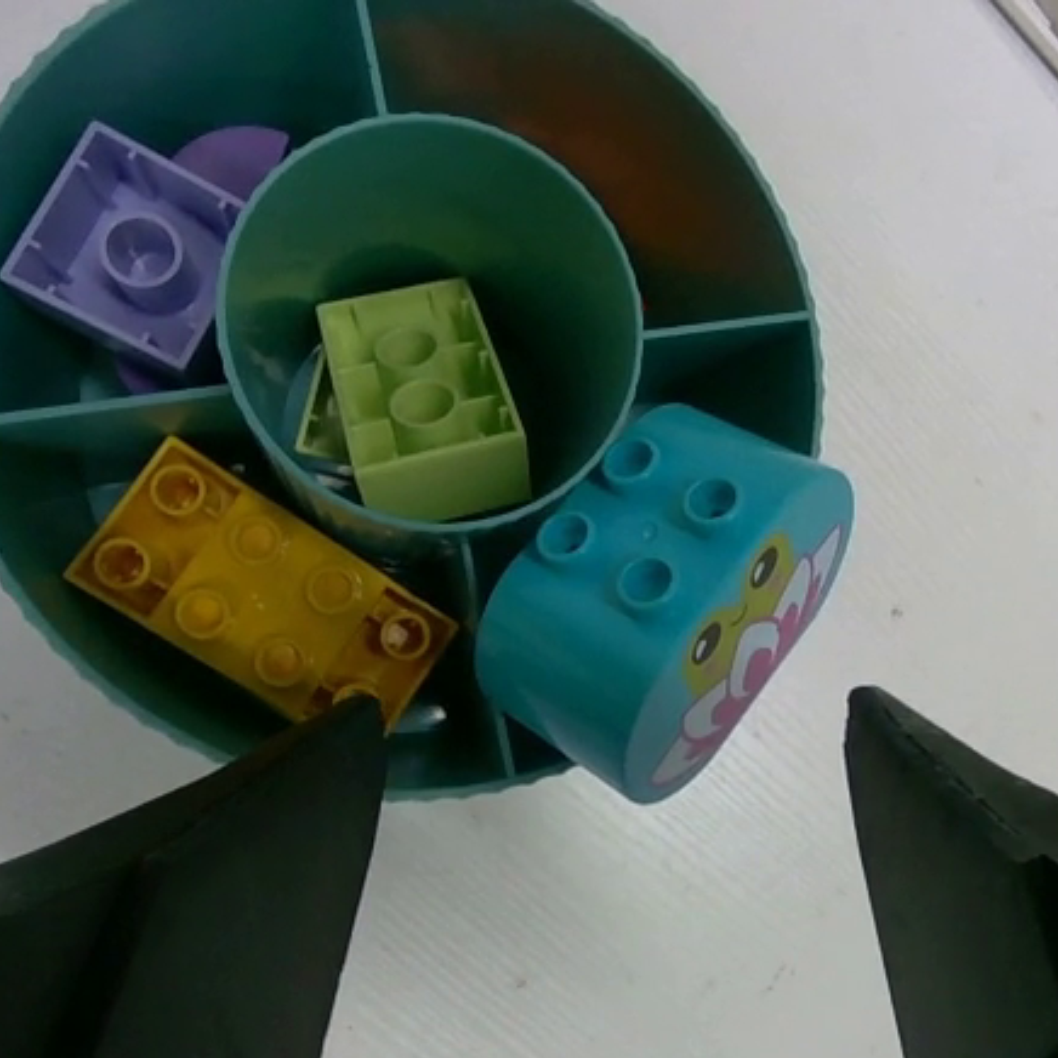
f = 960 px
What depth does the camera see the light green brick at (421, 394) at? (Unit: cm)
17.8cm
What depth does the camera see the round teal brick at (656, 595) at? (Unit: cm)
13.9cm
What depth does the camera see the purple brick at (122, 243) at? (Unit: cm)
16.4cm
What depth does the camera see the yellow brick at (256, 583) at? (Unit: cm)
17.4cm
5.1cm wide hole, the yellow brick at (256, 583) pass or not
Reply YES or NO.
YES
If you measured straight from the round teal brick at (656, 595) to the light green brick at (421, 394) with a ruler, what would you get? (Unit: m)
0.069m
